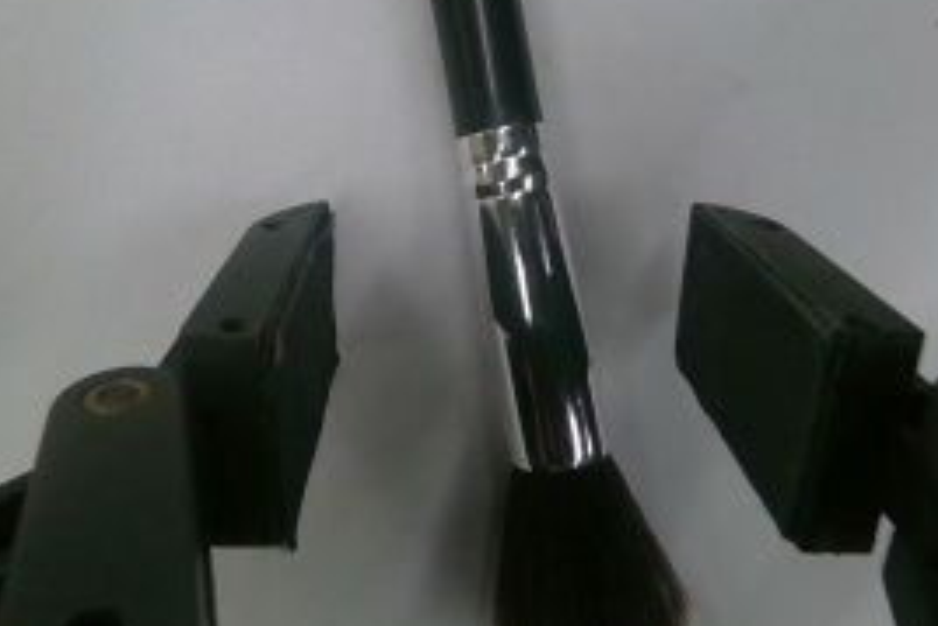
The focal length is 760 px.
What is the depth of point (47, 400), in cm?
11.0
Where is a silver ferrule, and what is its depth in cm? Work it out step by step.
Location: (533, 299)
Edges: (504, 127), (561, 468)
Span in pixels = √((561 - 504)² + (468 - 127)²) = 346 px
True span ≈ 4.6 cm
Distance = focal length · true span / span in pixels = 760 · 4.6 / 346 = 10.1 cm
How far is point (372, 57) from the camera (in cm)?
10.9
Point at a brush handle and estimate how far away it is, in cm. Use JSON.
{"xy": [509, 99], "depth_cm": 10.1}
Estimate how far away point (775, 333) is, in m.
0.076
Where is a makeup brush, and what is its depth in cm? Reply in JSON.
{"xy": [589, 599], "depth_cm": 9.8}
